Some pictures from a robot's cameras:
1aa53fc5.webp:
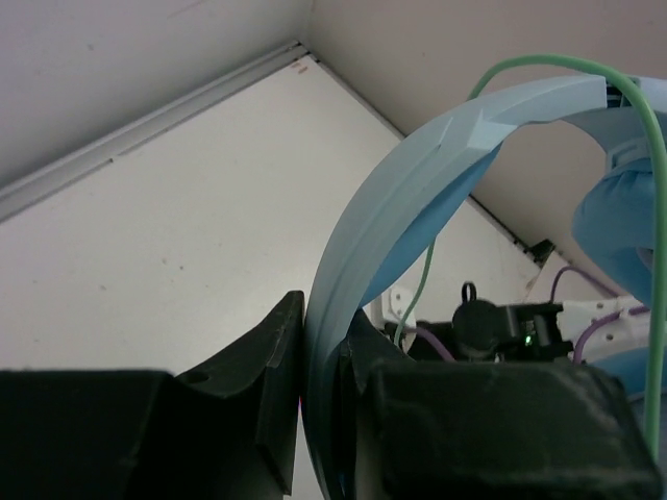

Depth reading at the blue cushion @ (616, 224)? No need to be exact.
about 0.15 meters

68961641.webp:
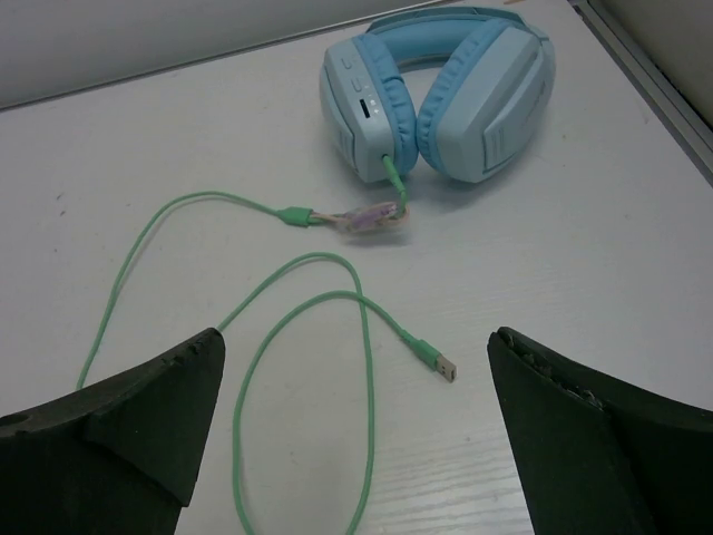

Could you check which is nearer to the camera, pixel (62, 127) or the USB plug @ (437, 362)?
the USB plug @ (437, 362)

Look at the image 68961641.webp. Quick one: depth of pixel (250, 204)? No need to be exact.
about 0.37 meters

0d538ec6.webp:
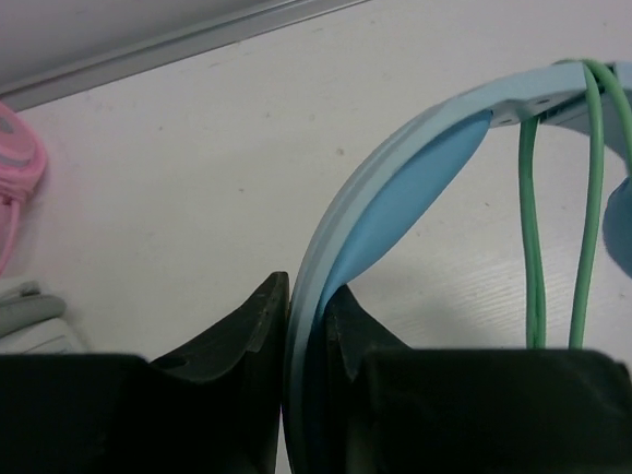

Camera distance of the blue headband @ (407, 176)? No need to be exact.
about 0.11 meters

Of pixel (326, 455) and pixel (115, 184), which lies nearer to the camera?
pixel (326, 455)

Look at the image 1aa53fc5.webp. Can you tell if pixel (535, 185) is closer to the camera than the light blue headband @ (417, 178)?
no

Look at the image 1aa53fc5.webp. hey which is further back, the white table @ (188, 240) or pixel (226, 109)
pixel (226, 109)

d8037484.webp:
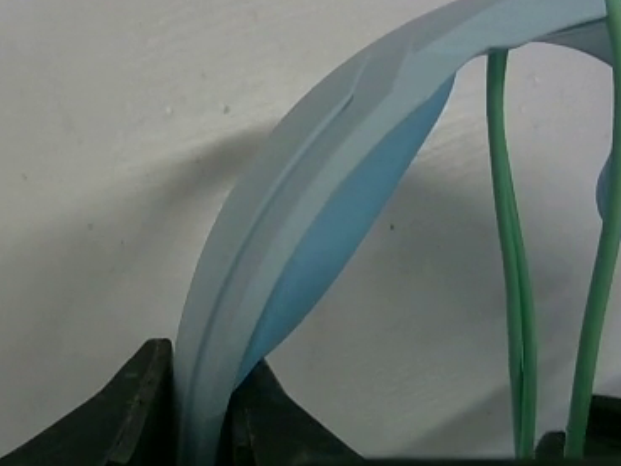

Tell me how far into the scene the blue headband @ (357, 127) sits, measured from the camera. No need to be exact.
about 0.11 meters

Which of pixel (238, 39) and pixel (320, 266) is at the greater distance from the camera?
pixel (238, 39)

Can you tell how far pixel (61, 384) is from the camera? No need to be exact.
about 0.22 meters

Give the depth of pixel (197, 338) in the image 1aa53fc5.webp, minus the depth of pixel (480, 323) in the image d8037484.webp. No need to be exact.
0.31 meters

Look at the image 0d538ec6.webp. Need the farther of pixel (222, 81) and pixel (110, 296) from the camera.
pixel (222, 81)

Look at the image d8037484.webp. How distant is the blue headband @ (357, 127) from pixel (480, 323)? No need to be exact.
about 0.18 meters

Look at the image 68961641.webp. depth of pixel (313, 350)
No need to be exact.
about 0.29 meters

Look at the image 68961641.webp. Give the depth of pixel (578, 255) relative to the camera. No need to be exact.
about 0.29 meters

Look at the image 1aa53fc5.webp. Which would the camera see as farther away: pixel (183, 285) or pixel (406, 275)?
pixel (406, 275)

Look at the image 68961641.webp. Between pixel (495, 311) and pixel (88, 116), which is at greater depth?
pixel (88, 116)

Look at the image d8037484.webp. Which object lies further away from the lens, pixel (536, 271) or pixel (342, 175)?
pixel (536, 271)

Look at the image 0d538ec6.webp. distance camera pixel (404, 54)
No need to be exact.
about 0.42 meters

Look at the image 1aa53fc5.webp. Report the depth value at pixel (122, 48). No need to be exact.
about 0.59 meters

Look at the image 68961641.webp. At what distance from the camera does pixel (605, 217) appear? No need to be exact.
about 0.30 meters

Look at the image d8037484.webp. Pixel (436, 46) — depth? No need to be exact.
about 0.11 meters

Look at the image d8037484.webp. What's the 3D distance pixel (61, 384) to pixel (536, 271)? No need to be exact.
about 0.19 meters

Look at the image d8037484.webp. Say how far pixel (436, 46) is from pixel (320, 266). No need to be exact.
about 0.04 meters

